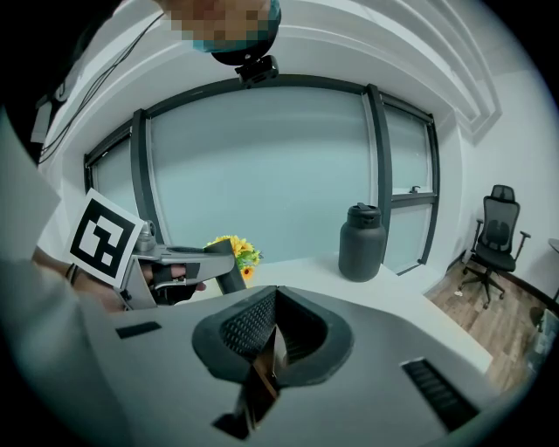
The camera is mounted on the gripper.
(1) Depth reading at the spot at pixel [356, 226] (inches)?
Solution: 12.6 inches or so.
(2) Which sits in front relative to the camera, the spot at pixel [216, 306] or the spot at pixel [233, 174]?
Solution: The spot at pixel [216, 306], it seems.
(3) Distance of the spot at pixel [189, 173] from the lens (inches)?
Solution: Maybe 28.5 inches.
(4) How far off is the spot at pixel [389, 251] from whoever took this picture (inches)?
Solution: Its depth is about 38.0 inches.
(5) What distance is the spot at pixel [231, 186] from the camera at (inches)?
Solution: Estimated at 30.3 inches.
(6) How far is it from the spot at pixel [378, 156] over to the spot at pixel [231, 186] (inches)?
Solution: That's roughly 40.0 inches.
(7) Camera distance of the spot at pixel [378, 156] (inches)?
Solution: Approximately 28.9 inches.
